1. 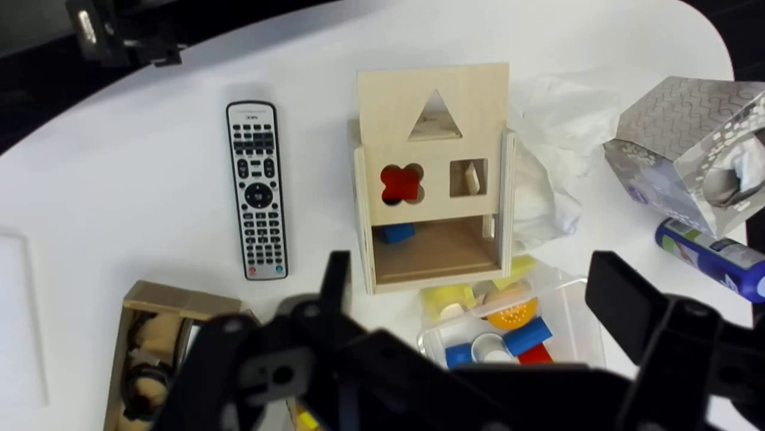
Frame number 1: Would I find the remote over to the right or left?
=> Left.
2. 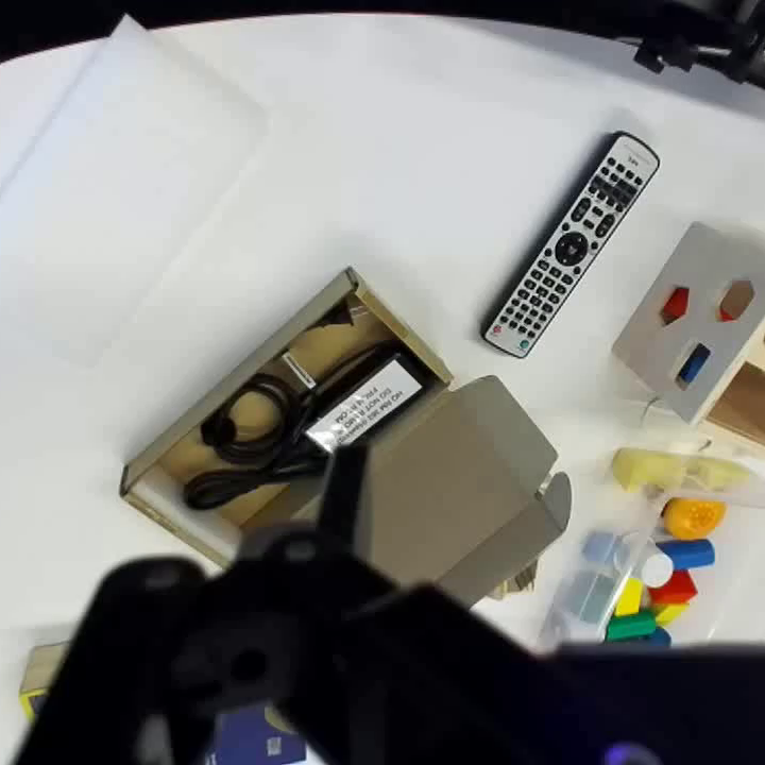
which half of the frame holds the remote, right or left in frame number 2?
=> Right.
